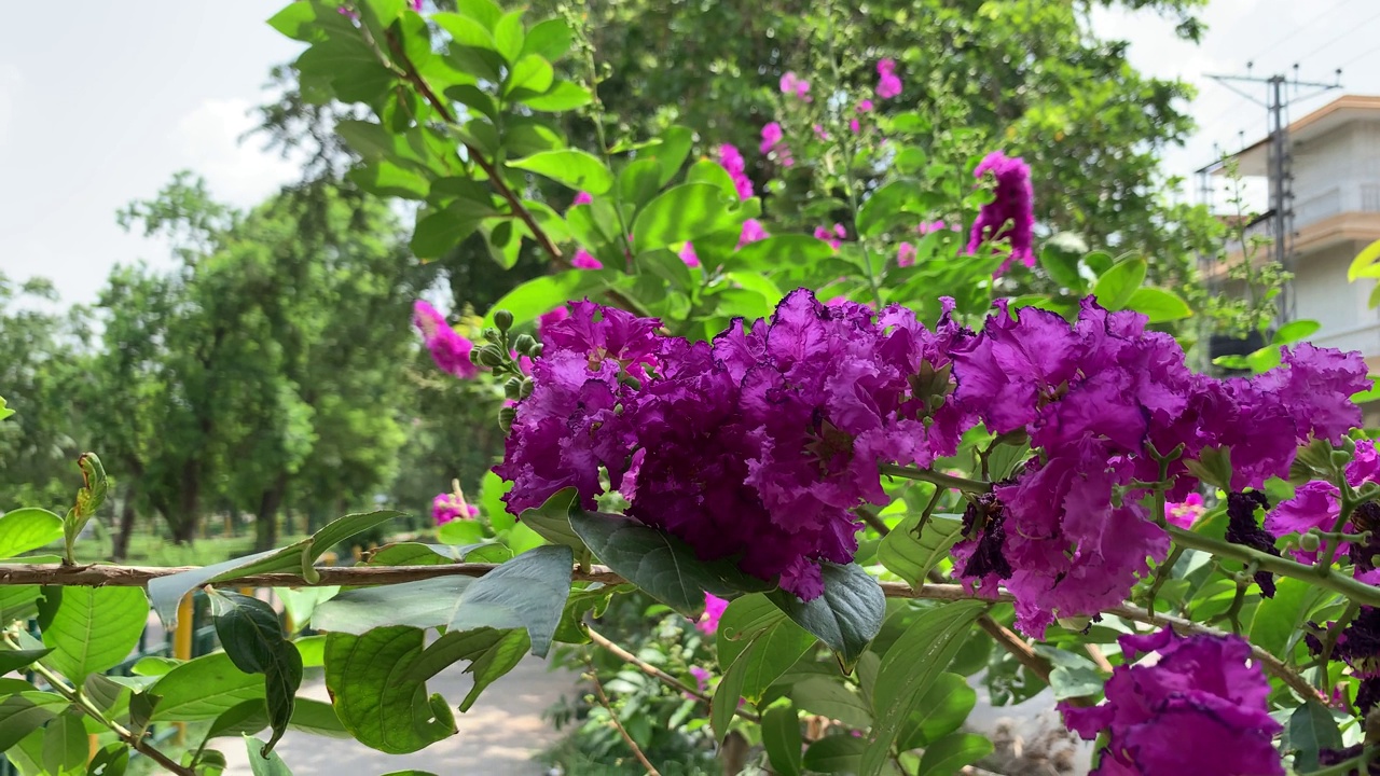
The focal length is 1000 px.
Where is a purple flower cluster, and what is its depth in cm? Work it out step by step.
Location: (734, 427)
Edges: (511, 435), (957, 423)
Size in pixels = sqrt((957 - 511)**2 + (435 - 423)**2) = 446 px
Physical size ~ 14.2 cm
Depth = focal length * physical size / size in pixels = 1000 * 14.2 / 446 = 31.8 cm
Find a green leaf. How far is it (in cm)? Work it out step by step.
Location: (262, 563)
Edges: (152, 600), (400, 512)
Size in pixels = sqrt((400 - 152)**2 + (600 - 512)**2) = 263 px
Physical size ~ 7.9 cm
Depth = focal length * physical size / size in pixels = 1000 * 7.9 / 263 = 30.0 cm
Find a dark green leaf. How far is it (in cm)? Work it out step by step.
Location: (659, 563)
Edges: (570, 522), (763, 589)
Size in pixels = sqrt((763 - 570)**2 + (589 - 522)**2) = 204 px
Physical size ~ 5.8 cm
Depth = focal length * physical size / size in pixels = 1000 * 5.8 / 204 = 28.4 cm
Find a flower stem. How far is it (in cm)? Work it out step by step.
Location: (937, 477)
Edges: (882, 467), (991, 489)
Size in pixels = sqrt((991 - 882)**2 + (489 - 467)**2) = 111 px
Physical size ~ 3.5 cm
Depth = focal length * physical size / size in pixels = 1000 * 3.5 / 111 = 31.5 cm
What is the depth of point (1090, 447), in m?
0.287
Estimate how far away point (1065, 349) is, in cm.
30.4
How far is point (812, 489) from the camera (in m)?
0.303
